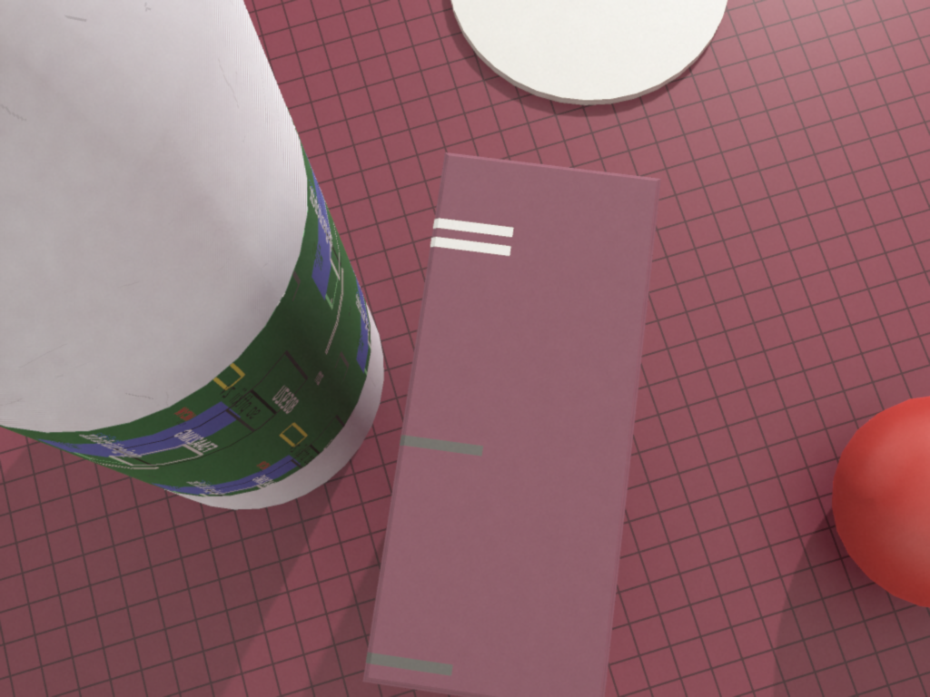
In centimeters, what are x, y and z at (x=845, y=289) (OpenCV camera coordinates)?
(12.4, -1.9, 37.1)

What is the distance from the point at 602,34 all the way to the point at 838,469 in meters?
0.166

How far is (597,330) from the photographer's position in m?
0.187

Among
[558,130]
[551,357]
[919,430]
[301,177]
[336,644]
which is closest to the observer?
[551,357]

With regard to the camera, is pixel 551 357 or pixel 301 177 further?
pixel 301 177

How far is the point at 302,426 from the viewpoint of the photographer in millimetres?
284

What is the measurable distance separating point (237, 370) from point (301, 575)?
154mm

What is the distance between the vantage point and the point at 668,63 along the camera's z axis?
15.21 inches

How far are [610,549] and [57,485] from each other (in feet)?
0.783

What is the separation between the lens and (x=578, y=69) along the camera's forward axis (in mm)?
387

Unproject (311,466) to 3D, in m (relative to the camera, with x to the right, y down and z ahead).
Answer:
(-0.044, 0.034, 0.327)

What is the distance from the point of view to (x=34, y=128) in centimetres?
12.6

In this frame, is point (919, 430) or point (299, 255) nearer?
point (299, 255)

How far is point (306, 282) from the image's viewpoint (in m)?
0.227

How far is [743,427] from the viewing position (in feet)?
1.186

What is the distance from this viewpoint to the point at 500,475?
18.2cm

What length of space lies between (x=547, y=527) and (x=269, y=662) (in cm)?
19.6

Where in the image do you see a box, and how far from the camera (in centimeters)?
(517, 434), 18.4 centimeters
